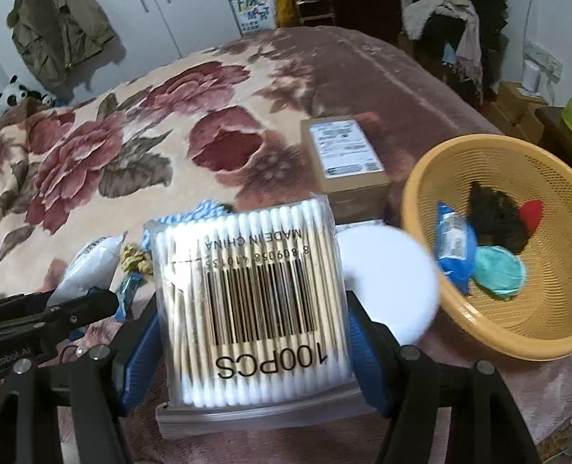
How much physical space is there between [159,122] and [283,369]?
2.483 feet

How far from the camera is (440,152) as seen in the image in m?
0.286

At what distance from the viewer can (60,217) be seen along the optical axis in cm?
57.6

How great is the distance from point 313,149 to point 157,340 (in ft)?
1.108

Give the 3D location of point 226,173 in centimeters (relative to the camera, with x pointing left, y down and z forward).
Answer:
(10.2, -10.2, 47.5)

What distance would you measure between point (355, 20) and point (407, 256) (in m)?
2.404

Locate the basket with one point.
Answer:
(568,302)

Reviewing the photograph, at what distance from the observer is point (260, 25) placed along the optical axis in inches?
52.91

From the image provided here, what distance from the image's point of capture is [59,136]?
847mm

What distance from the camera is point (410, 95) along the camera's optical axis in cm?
51.0

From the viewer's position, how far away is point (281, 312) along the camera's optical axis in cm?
9.4

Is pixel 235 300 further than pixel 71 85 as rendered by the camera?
No

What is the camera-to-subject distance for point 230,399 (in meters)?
0.083

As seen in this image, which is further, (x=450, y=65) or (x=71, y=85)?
(x=71, y=85)

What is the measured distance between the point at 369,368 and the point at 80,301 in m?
0.163

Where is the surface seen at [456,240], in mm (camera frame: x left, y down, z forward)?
(-183, 10, 263)

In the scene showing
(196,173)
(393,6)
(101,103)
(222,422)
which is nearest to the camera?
(222,422)

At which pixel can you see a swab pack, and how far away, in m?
(254,302), 0.094 m

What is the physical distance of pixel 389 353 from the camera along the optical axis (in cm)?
7.8
